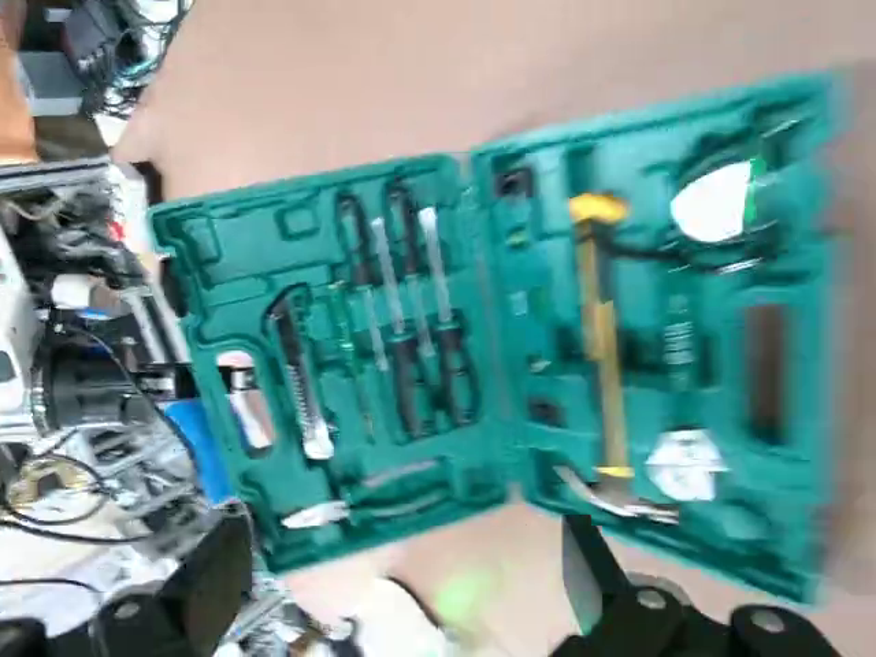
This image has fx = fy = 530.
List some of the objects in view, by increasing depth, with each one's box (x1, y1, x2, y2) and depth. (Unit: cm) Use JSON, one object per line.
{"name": "yellow hammer", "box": [569, 193, 634, 479], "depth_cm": 41.1}
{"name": "black screwdriver", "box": [387, 181, 435, 359], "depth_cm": 42.6}
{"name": "black screwdriver", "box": [337, 193, 389, 371], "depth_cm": 42.9}
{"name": "green plastic tool case", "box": [152, 75, 836, 600], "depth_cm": 44.6}
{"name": "black screwdriver", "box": [371, 218, 434, 438], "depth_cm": 46.8}
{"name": "black screwdriver", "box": [419, 207, 480, 426], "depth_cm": 48.3}

